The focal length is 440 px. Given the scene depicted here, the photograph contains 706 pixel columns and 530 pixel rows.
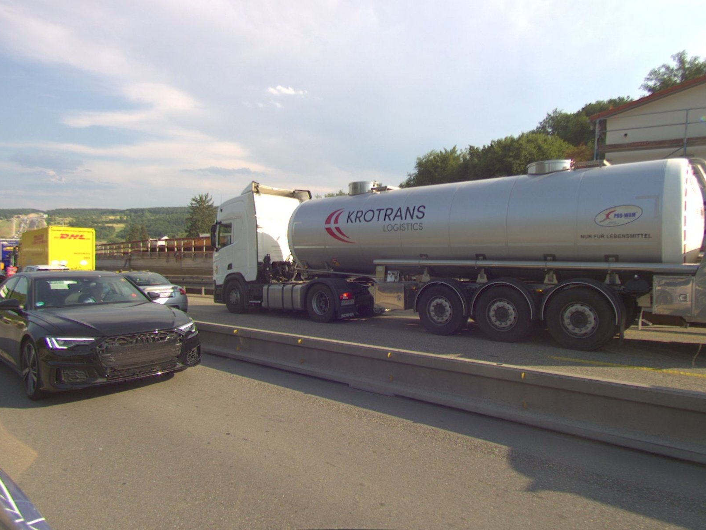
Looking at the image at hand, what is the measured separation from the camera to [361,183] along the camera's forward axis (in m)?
11.3

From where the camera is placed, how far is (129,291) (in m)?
6.90

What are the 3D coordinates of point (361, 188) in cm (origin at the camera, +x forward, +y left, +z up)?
(1134, -20, 191)

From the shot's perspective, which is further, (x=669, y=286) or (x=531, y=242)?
(x=531, y=242)

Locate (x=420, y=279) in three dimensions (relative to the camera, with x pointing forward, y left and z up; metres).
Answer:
(11.43, -1.75, -0.38)

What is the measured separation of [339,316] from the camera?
10.9 metres

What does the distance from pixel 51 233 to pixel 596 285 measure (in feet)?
98.0

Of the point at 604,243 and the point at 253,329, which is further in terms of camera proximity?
the point at 253,329

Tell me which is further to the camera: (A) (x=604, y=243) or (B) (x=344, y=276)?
(B) (x=344, y=276)

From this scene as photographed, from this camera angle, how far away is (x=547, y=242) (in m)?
7.87

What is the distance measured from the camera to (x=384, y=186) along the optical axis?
10.9 m

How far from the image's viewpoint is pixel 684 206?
6.59 m

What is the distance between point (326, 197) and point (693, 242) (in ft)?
26.7

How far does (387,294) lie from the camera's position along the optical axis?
991 centimetres

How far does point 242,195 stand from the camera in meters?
13.8

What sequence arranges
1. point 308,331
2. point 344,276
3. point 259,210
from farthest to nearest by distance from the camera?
point 259,210 → point 344,276 → point 308,331

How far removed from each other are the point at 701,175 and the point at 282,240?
34.4ft

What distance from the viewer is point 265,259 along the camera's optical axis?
536 inches

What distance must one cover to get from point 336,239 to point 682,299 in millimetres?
7022

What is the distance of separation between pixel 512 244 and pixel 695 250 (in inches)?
107

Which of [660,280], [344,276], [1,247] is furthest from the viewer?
[1,247]

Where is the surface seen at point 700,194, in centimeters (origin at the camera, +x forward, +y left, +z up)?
(684, -534, 105)

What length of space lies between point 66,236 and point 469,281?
26.9m
